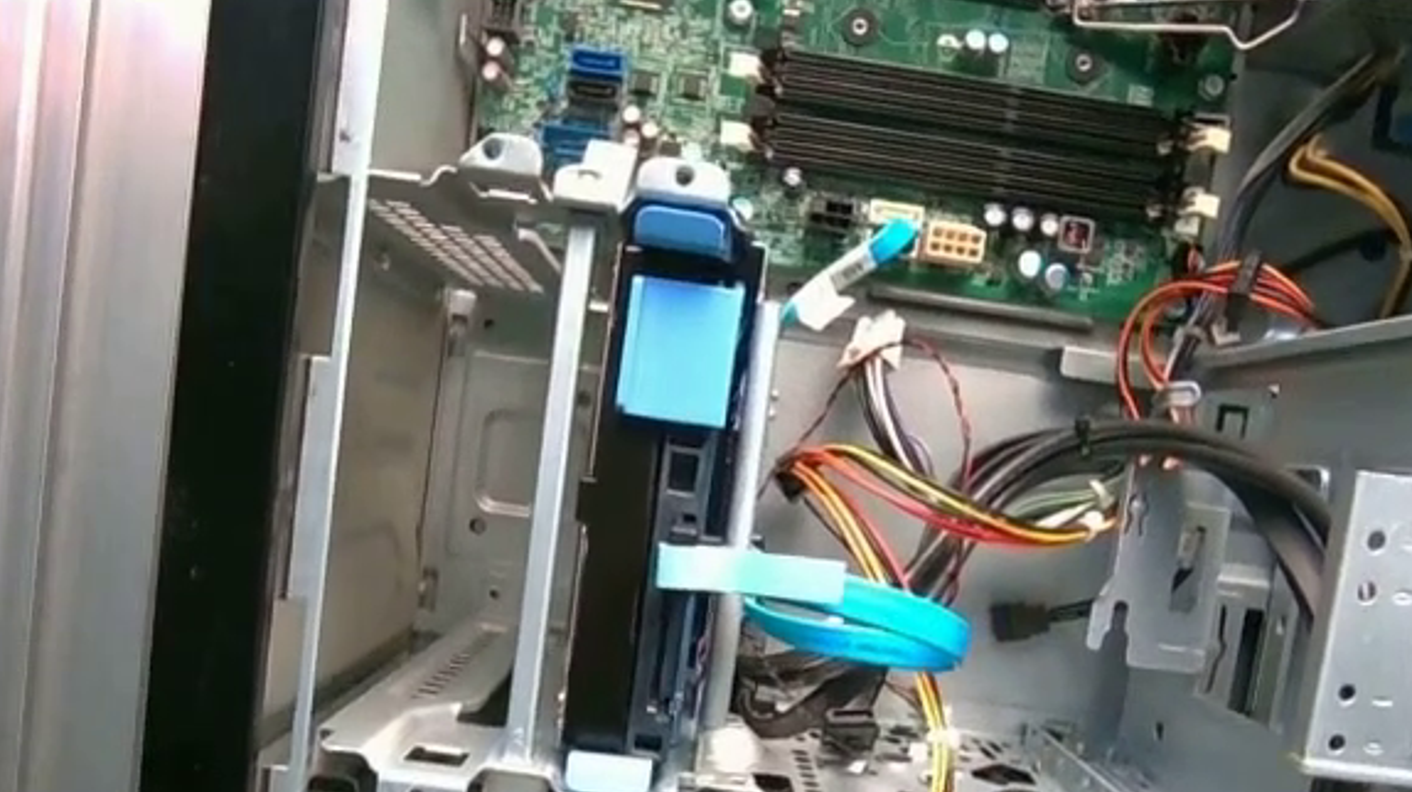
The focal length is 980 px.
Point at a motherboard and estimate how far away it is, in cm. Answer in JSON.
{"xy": [876, 72], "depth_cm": 31.1}
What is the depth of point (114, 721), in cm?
34.8
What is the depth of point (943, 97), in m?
0.312
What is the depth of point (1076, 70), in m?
0.317
